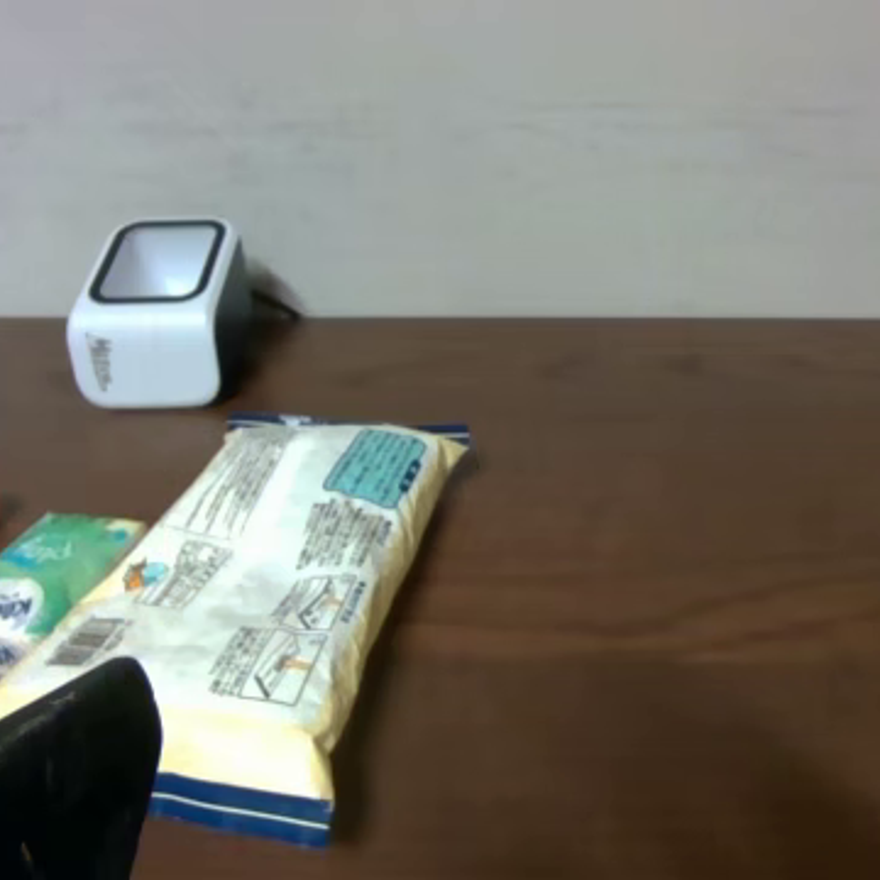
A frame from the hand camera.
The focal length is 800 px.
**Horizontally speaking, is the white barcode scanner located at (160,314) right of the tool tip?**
nope

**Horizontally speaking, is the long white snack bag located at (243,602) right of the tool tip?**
nope

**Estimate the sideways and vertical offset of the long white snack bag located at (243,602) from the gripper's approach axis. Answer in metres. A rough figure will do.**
In the gripper's frame, pointing the fingers straight at the long white snack bag located at (243,602) calls for a shift of 0.11m to the left and 0.11m down.

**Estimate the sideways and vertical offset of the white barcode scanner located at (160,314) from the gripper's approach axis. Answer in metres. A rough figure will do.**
Move the gripper 0.23m to the left and 0.06m down.

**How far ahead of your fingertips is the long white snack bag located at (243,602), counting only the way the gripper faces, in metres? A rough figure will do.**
Approximately 0.17m.

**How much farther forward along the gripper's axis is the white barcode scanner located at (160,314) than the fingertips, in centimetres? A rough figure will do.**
About 38cm, forward only.

